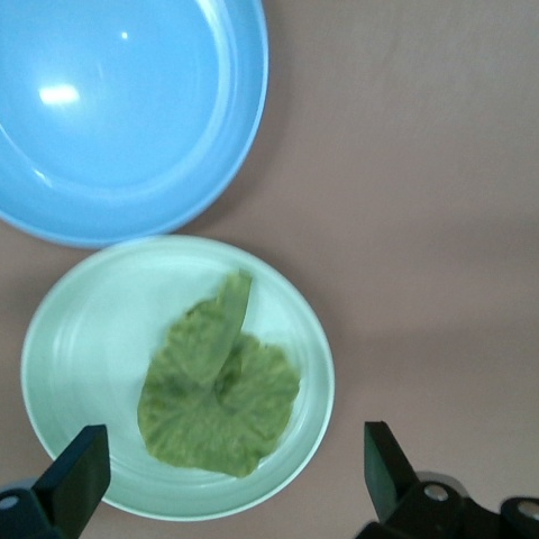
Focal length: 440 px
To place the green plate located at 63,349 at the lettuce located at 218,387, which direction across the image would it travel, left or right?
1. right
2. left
1.
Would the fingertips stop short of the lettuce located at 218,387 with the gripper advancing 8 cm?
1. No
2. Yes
2.
